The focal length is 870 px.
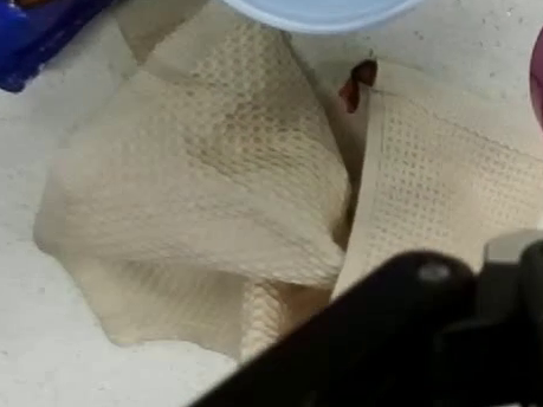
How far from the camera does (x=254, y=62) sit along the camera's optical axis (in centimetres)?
38.1

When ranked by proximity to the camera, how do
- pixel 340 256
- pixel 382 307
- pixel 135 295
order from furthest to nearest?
pixel 135 295, pixel 340 256, pixel 382 307

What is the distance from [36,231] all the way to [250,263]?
0.362ft

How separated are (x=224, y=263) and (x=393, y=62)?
119 mm

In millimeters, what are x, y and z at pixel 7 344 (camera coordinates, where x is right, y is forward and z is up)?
(-143, 525, -77)

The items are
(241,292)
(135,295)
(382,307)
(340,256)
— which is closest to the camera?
(382,307)

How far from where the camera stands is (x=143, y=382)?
53.6 centimetres

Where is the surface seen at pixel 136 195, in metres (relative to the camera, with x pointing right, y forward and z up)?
(-0.056, 0.388, 0.004)

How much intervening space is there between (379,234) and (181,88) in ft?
0.35

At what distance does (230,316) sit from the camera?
45.4 cm

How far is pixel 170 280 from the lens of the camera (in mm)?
450

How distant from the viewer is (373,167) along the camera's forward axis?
1.238 ft

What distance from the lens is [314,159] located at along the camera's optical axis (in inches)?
15.03

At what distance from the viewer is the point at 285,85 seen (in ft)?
1.28

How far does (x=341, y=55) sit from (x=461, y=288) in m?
0.29

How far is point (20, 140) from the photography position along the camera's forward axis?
442 millimetres

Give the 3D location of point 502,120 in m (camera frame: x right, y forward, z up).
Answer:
(0.111, 0.406, 0.040)

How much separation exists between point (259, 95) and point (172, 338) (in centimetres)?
17.9

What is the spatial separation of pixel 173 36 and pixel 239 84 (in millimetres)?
34

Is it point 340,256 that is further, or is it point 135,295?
point 135,295

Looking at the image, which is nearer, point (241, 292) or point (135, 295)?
point (241, 292)

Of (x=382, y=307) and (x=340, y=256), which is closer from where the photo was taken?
(x=382, y=307)

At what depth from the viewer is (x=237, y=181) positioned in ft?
1.22
